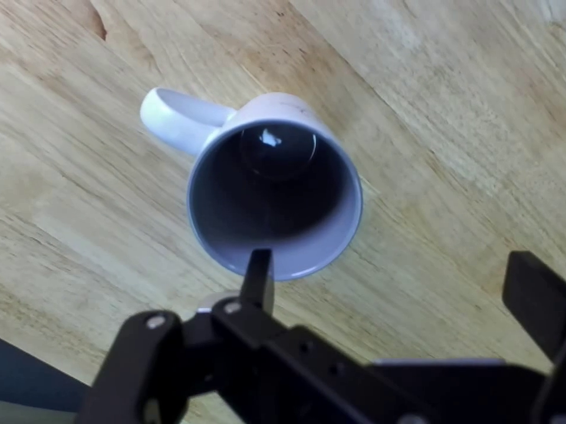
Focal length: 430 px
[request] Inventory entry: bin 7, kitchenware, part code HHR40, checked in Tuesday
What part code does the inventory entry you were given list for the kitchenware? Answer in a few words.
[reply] HHR40
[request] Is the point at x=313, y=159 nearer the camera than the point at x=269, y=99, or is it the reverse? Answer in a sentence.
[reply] Of the point at x=313, y=159 and the point at x=269, y=99, the shallower in depth is the point at x=269, y=99.
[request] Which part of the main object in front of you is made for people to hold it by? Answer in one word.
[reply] Handle
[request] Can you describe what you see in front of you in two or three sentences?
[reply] A white mug sits on a light wooden surface with visible grain, with its handle towards the upper left and its dark interior showing. Black gripper parts reach in from the bottom and right edges of the view. There is also a dark area in the bottom left corner.
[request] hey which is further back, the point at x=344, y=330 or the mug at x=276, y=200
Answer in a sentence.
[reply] Between the point at x=344, y=330 and the mug at x=276, y=200, the greater distance from the camera belongs to the point at x=344, y=330.
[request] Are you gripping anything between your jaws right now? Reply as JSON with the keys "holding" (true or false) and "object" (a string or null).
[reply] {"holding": false, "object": null}
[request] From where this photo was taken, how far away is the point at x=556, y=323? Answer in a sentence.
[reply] In this image, the depth of the point at x=556, y=323 is roughly 123 mm.
